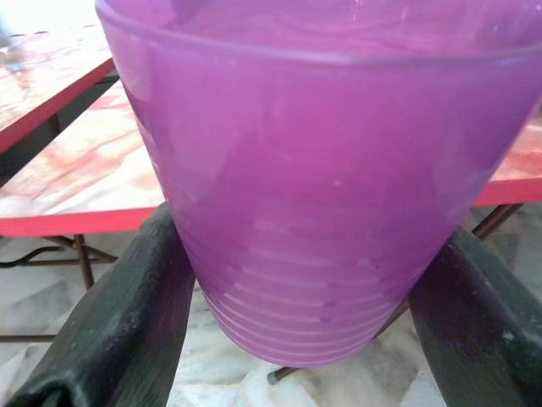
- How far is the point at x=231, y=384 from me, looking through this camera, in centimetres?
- Estimated at 79.4cm.
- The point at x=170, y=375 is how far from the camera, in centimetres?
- Somewhere near 7.1cm.
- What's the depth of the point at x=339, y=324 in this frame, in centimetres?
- 7.5cm.
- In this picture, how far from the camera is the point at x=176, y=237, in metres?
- Around 0.073m.
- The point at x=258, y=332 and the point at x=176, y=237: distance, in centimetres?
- About 3.0cm, straight-line.
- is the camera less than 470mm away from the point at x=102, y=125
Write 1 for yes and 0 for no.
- 1
